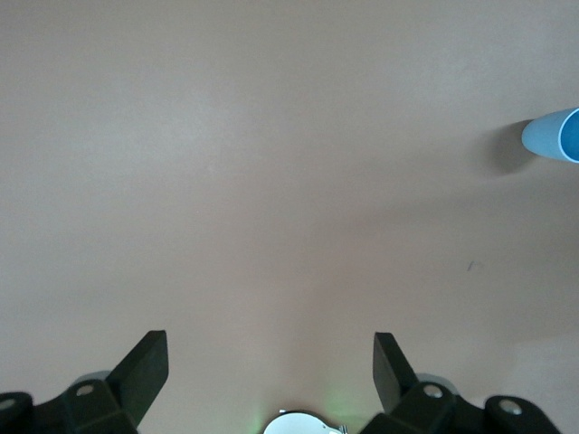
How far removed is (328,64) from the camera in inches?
21.99

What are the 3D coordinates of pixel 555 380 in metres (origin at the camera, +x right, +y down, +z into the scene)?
(0.517, 0.313, 0.683)

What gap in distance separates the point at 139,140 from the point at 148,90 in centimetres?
8.3

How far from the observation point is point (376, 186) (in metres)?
0.60

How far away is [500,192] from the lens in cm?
60.0

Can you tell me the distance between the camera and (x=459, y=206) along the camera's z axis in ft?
1.99

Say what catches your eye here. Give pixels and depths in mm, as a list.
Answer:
- blue cup (554, 137): 487 mm

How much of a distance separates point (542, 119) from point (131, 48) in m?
0.65

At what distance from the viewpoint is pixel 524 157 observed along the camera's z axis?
0.59 metres

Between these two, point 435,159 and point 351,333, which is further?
point 351,333

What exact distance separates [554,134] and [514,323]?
36.2 centimetres

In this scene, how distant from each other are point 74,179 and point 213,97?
28.7 centimetres

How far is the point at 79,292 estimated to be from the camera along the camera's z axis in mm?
660

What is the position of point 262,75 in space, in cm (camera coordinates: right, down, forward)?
(-4.8, -23.5, 56.4)

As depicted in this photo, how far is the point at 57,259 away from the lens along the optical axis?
2.117 ft

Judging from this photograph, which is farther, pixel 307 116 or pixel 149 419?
pixel 149 419

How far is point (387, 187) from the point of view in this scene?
603mm
